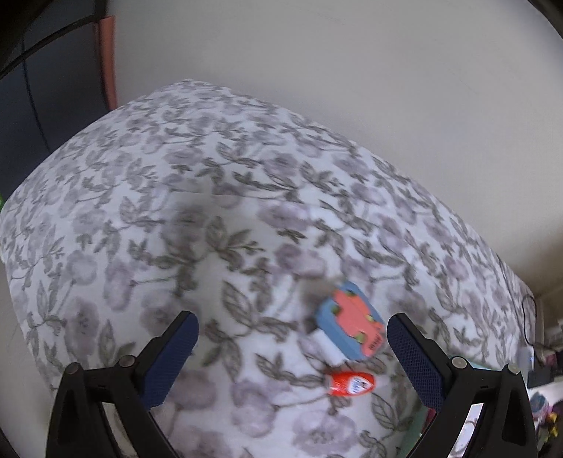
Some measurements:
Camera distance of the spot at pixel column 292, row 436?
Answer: 6.2 in.
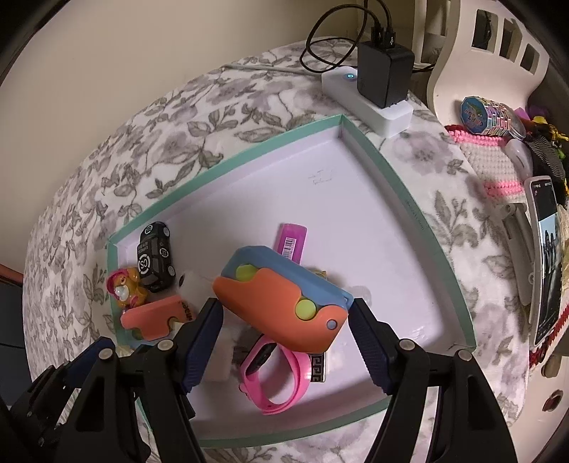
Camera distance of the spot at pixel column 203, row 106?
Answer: 10.7 in.
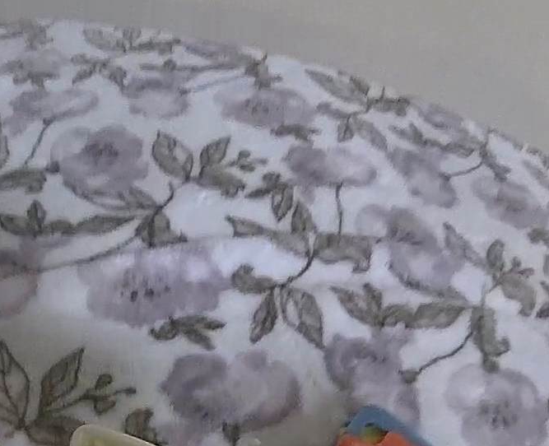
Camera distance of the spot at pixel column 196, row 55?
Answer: 17.1 in.
